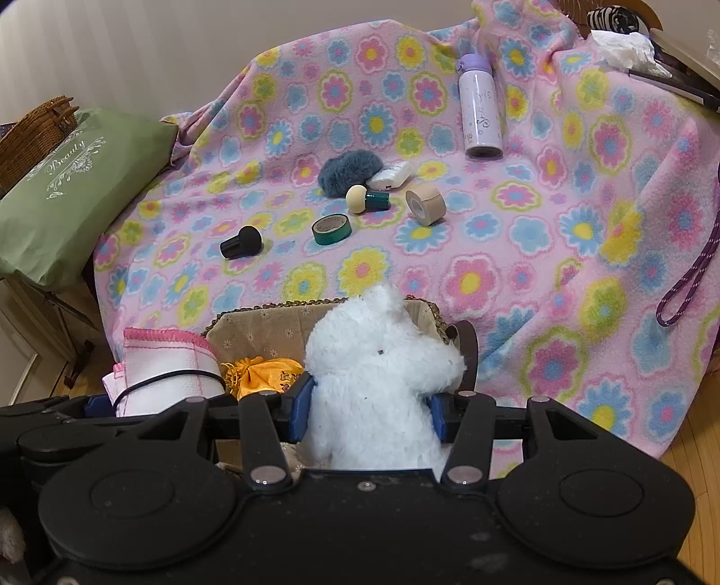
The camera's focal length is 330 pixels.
The white plush toy at pixel (374, 383) — depth?
Around 11.0 centimetres.
What is the distance between the camera and the spot at (448, 63)?
It's 48.2 centimetres away.
Estimate depth: the spot at (156, 298).
Roughly 42.3 centimetres from the viewpoint.
Is the spot at (558, 332) more distant from the camera than 34 centimetres?
No.
Would the spot at (593, 309) be more than 40 centimetres from the camera in this shot?
No.
What's the depth to the spot at (137, 238)?
Somewhere near 51.3 centimetres.
What depth does the camera see the spot at (313, 242) at?
It's 41.9 centimetres away.
